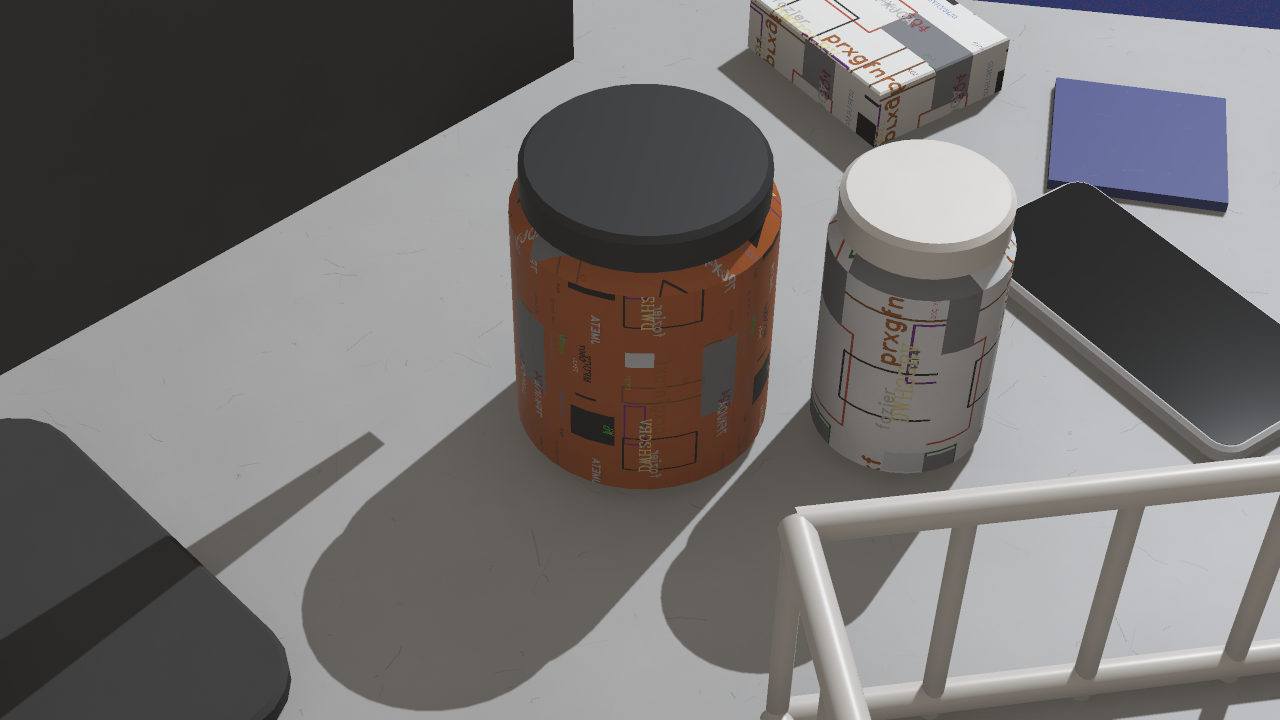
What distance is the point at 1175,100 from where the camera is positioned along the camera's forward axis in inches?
32.45

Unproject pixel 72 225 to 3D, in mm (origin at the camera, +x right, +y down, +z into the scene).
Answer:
(-158, -37, 542)

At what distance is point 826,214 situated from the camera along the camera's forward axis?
775 mm

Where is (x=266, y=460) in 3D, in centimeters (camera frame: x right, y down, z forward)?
(-13.0, 3.5, 67.6)

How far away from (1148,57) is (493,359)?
1.110ft

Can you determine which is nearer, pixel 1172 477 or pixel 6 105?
pixel 6 105

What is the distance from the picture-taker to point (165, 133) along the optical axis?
549mm

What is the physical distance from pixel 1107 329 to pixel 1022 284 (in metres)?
0.037

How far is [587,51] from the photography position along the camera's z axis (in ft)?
2.799

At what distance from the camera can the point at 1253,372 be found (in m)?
0.701

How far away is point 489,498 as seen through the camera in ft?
2.181

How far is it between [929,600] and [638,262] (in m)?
0.150

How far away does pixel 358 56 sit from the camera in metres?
0.588

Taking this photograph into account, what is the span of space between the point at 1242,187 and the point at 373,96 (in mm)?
378

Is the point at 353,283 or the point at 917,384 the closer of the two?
the point at 917,384

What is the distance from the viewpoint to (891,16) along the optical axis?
0.826m

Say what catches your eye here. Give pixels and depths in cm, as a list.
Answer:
- phone (1150, 319): 72.1 cm
- jar (643, 284): 59.9 cm

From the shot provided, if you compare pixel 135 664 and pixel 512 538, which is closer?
pixel 135 664
